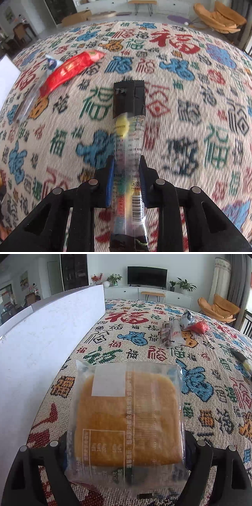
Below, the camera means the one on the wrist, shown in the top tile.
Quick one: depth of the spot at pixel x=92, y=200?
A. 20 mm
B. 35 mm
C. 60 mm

C

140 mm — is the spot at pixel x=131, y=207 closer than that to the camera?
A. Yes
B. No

A

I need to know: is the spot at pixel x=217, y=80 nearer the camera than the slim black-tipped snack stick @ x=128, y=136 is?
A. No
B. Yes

A

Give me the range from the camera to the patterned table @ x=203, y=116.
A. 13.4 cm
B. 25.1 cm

A

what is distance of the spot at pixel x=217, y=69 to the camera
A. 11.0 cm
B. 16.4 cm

B

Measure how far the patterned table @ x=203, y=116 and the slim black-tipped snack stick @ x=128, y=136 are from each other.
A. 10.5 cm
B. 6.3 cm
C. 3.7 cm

A

